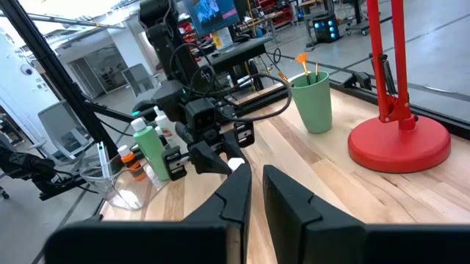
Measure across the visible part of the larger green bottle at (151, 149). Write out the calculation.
Real size ≈ 4.8 cm
Edges: (144, 154), (161, 143)
Apparent size = √((161 − 144)² + (154 − 143)²) = 20 px
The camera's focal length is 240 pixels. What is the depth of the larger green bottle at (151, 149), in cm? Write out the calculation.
Depth = focal length × real size / apparent size = 240 × 4.8 / 20 = 57.6 cm
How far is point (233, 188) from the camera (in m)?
0.079
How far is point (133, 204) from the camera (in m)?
0.564
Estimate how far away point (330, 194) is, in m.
0.384
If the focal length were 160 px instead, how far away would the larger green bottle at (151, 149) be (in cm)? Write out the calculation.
Depth = focal length × real size / apparent size = 160 × 4.8 / 20 = 38.4 cm
